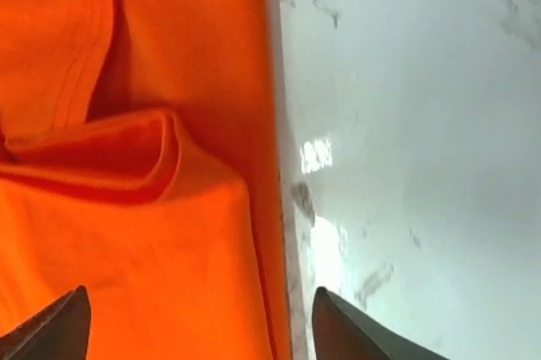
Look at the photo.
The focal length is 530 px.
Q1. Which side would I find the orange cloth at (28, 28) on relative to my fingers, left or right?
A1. It's left for the orange cloth at (28, 28).

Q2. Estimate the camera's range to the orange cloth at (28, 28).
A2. It's roughly 21.7 cm from the lens.

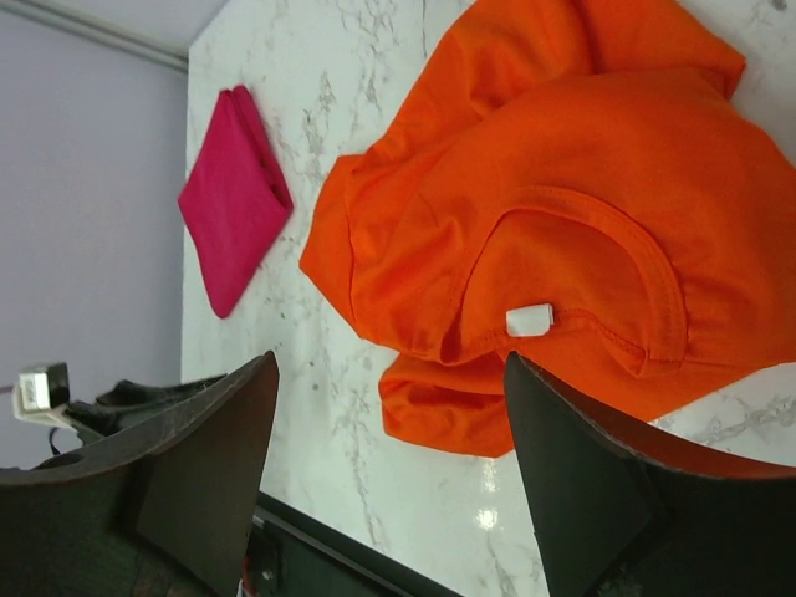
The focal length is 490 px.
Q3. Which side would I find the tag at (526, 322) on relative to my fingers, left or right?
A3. It's right for the tag at (526, 322).

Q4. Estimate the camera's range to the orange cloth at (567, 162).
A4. It's roughly 25.7 cm from the lens.

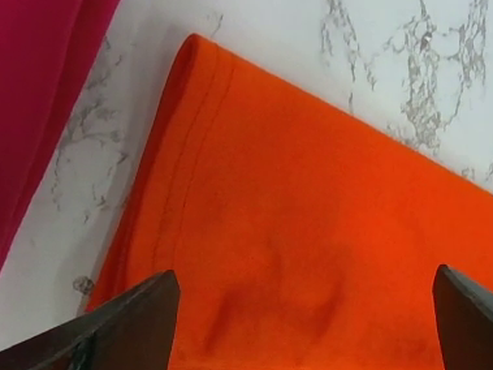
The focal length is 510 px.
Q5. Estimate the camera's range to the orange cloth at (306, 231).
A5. It's roughly 21.8 cm from the lens.

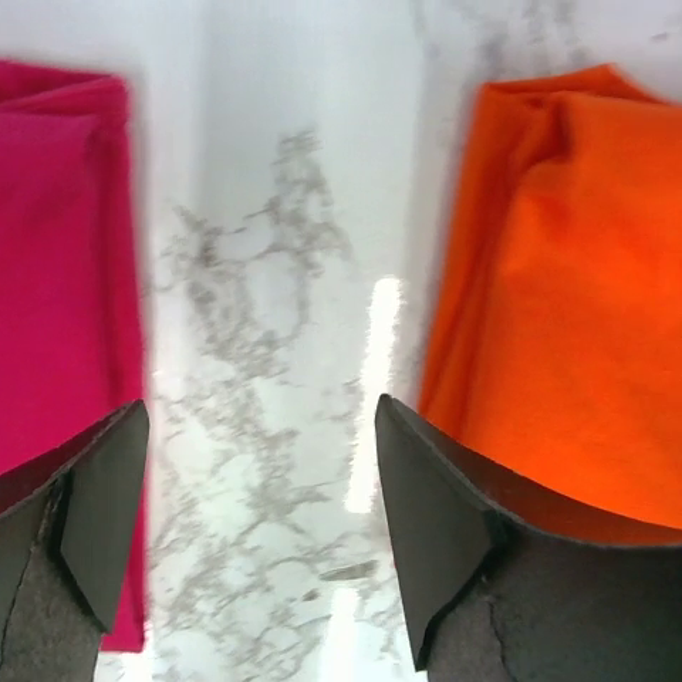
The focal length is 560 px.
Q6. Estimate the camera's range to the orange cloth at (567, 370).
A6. It's roughly 18.4 cm from the lens.

